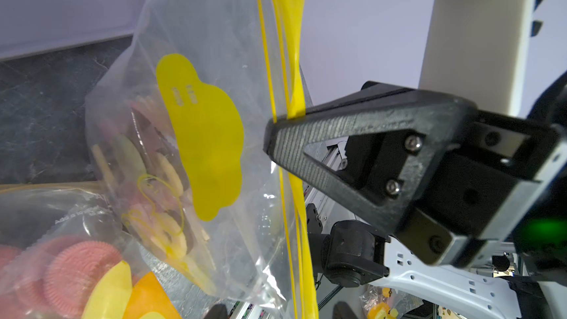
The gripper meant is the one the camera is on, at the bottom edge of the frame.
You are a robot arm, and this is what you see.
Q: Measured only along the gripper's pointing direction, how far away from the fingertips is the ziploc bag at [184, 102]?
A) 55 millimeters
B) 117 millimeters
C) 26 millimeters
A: A) 55 millimeters
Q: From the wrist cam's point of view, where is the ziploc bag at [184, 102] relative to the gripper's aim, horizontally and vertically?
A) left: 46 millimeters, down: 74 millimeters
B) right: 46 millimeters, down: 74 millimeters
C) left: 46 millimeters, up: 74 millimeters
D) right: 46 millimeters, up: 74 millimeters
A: C) left: 46 millimeters, up: 74 millimeters
